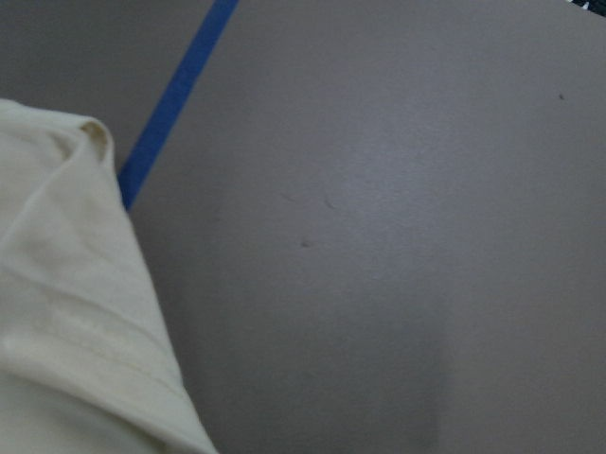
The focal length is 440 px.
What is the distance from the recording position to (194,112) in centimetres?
19.0

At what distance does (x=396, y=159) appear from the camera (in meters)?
0.208

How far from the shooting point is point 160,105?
18.7 centimetres

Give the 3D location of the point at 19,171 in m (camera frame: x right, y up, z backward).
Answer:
(-0.106, 0.020, -0.163)

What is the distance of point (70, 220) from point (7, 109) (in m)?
0.055

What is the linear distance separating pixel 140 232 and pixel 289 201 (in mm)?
61

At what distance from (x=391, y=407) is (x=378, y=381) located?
11 millimetres

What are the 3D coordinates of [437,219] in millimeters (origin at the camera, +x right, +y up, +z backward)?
(62, 3, -203)

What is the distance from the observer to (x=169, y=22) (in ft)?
0.661

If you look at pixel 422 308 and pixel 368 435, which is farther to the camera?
pixel 422 308

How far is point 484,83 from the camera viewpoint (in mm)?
238

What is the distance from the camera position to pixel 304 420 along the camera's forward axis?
0.527 ft

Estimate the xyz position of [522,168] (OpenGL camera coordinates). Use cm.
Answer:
(11.2, 2.9, -22.5)

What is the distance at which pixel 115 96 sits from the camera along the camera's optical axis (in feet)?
0.602

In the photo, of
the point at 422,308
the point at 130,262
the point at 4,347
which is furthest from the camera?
the point at 422,308

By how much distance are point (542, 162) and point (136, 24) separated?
0.692 feet

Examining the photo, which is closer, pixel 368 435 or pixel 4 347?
pixel 4 347

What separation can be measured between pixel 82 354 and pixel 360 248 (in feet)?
0.368

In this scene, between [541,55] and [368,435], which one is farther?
[541,55]

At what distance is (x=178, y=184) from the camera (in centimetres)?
17.8

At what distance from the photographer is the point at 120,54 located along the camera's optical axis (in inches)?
7.50

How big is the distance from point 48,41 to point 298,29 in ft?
0.369

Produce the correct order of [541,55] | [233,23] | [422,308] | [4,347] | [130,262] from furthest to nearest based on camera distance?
1. [541,55]
2. [233,23]
3. [422,308]
4. [130,262]
5. [4,347]
